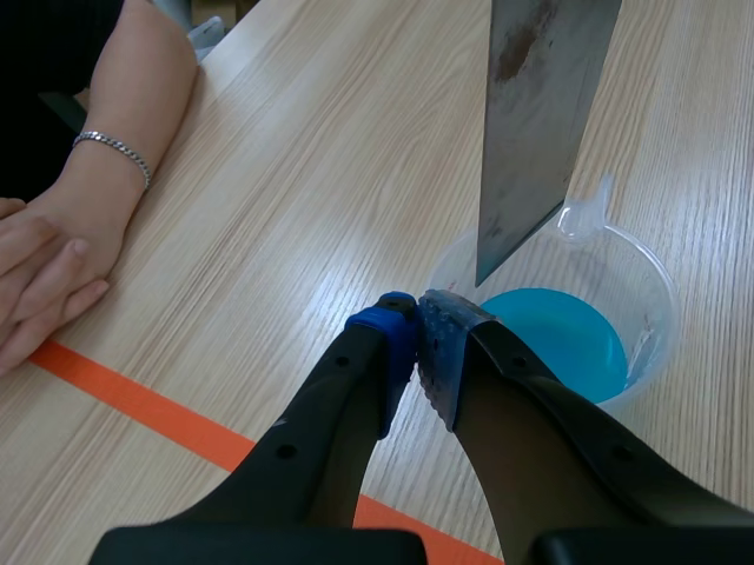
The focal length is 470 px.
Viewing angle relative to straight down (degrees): 37
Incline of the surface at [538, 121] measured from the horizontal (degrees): 85
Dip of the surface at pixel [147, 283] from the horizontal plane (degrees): 0
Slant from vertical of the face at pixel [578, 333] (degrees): 35
